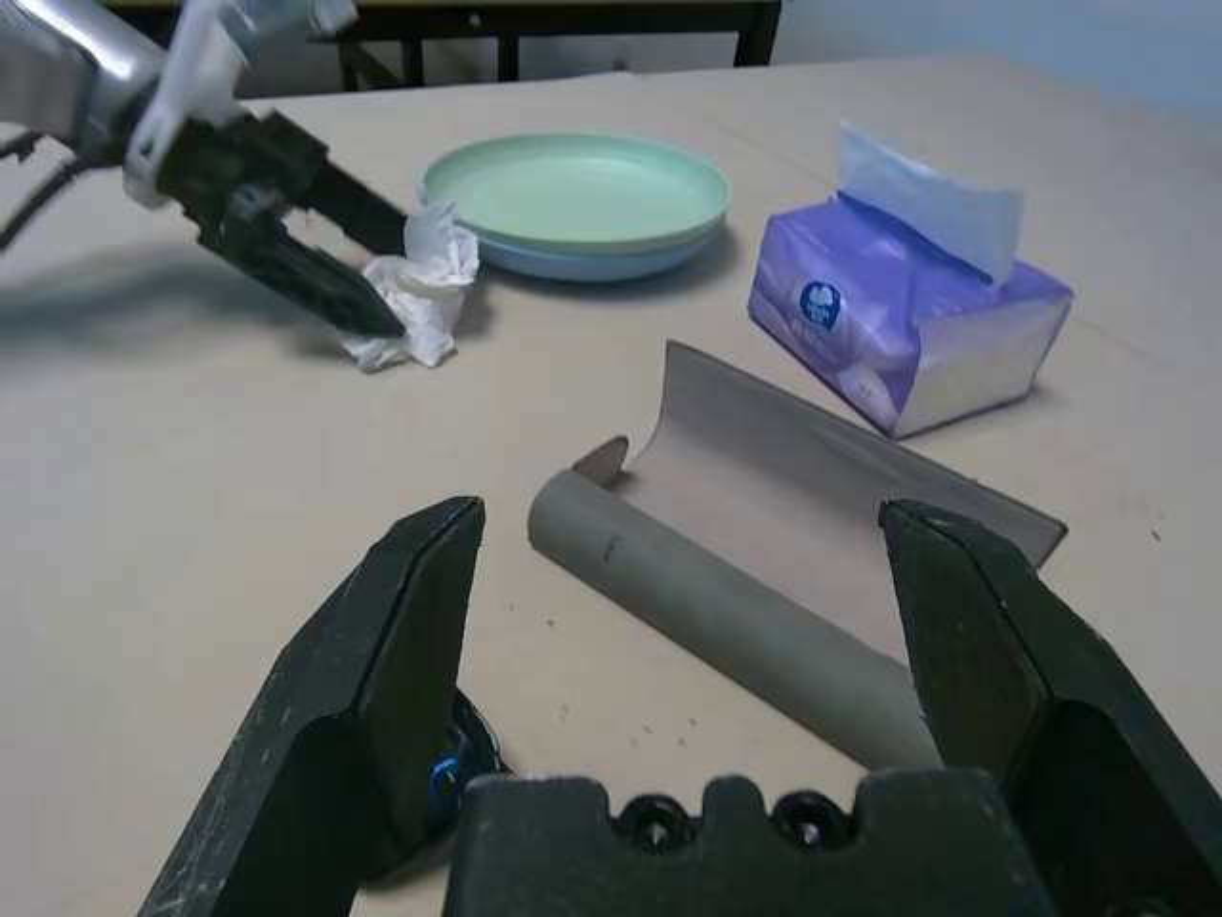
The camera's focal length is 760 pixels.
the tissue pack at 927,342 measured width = 5.3 inches
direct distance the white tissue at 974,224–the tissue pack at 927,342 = 2.1 inches
